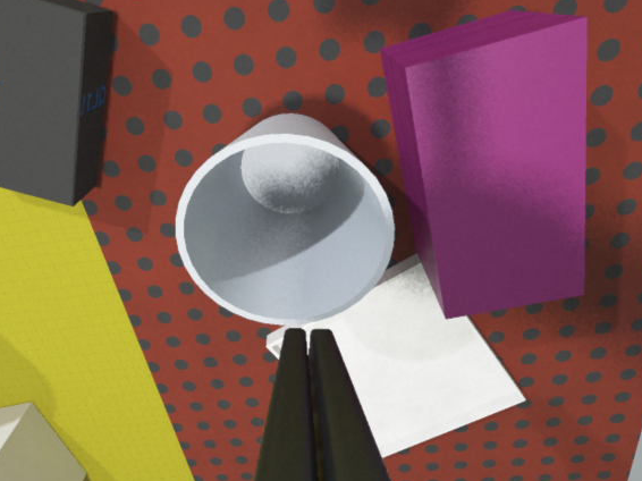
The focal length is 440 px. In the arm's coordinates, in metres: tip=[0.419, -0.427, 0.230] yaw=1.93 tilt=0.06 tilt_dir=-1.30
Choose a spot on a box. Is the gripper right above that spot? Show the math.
Box: at (10, 81)
Spot straight below the gripper: (306, 166)
Error right in the image ~ -0.133 m
Error up in the image ~ 0.044 m
Image right, in the arm's axes = (cos(yaw), sin(yaw)) = (cos(1.93), sin(1.93)) = (-0.352, 0.936)
Image up, in the arm's axes = (-sin(yaw), cos(yaw)) = (-0.936, -0.352)
Move = error right * image right + error up * image up = -0.133 * (-0.352, 0.936) + 0.044 * (-0.936, -0.352) = (0.006, -0.140) m
New position = tip + move = (0.419, -0.427) + (0.006, -0.140) = (0.425, -0.567) m
Length of the move = sqrt(0.006**2 + (-0.140)**2) = 0.140 m
Lined up (within 0.02 m)? 0.140 >= 0.02, so no
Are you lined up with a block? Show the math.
Block: at (495, 157)
Spot straight below the gripper: (306, 166)
Error right in the image ~ 0.070 m
Error up in the image ~ 0.028 m
Image right, in the arm's axes = (cos(yaw), sin(yaw)) = (cos(1.93), sin(1.93)) = (-0.352, 0.936)
Image up, in the arm's axes = (-sin(yaw), cos(yaw)) = (-0.936, -0.352)
Move = error right * image right + error up * image up = 0.070 * (-0.352, 0.936) + 0.028 * (-0.936, -0.352) = (-0.051, 0.056) m
New position = tip + move = (0.419, -0.427) + (-0.051, 0.056) = (0.368, -0.371) m
Length of the move = sqrt((-0.051)**2 + 0.056**2) = 0.076 m
Lined up (within 0.02 m)? 0.076 >= 0.02, so no
